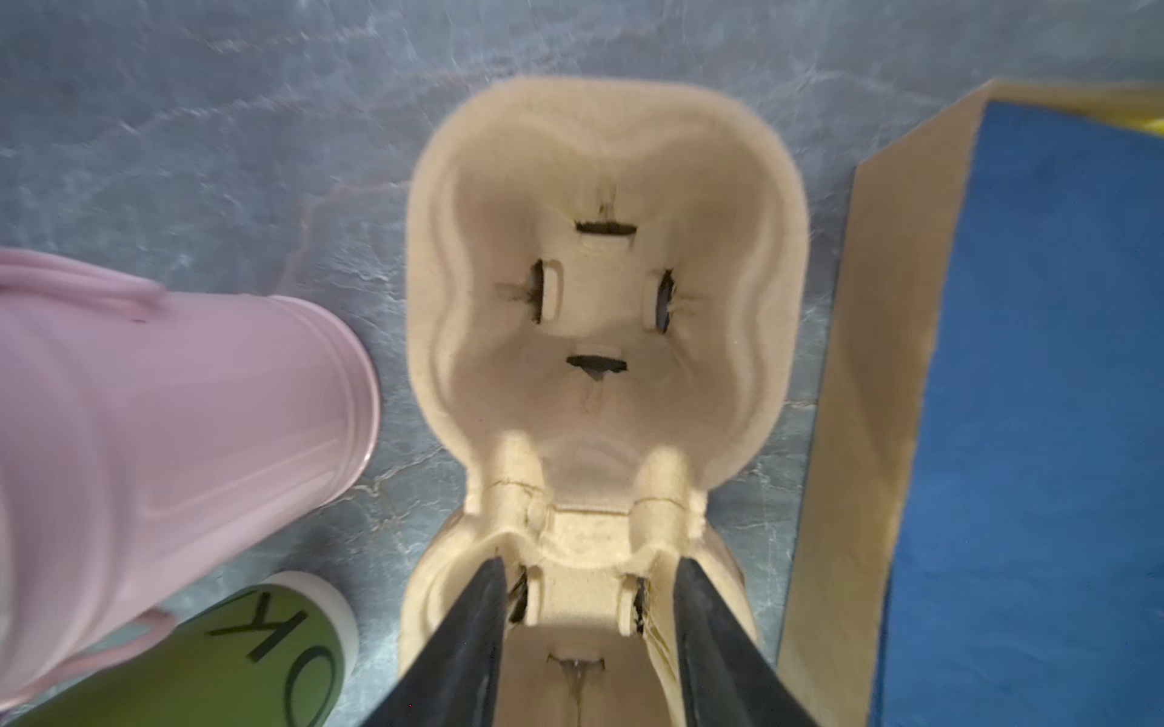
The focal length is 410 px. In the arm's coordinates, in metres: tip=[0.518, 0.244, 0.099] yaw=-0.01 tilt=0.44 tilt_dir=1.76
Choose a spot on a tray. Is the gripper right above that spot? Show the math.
Tray: pixel (604, 189)
Spot straight below the gripper: (590, 538)
Error right in the image ≈ 0.004 m
Error up in the image ≈ 0.096 m
Image right, in the arm's axes = (cos(yaw), sin(yaw)) = (cos(-0.01), sin(-0.01)) = (1.000, -0.010)
Image up, in the arm's axes = (-sin(yaw), cos(yaw)) = (0.010, 1.000)
Move = error right × image right + error up × image up = 0.004 × (1.000, -0.010) + 0.096 × (0.010, 1.000) = (0.005, 0.096) m
Goal = tip + move = (0.518, 0.244) + (0.005, 0.096) = (0.523, 0.340) m
Distance to move = √(0.005² + 0.096²) = 0.096 m
Lined up (within 0.02 m)? 0.096 ≥ 0.02, so no
